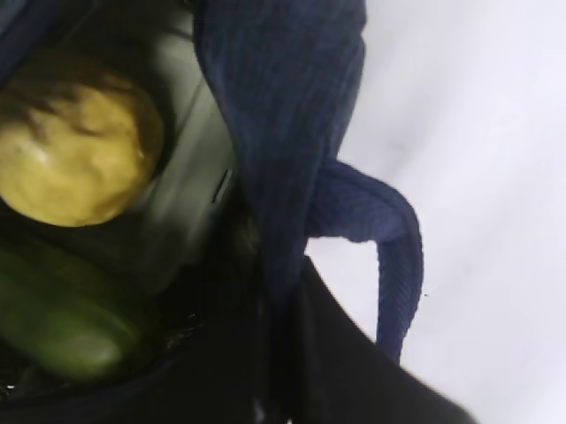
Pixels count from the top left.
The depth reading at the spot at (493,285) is 32.4 cm.
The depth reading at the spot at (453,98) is 30.5 cm.
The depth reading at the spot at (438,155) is 30.8 cm.
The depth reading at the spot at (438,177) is 30.9 cm.
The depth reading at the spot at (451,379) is 32.8 cm.
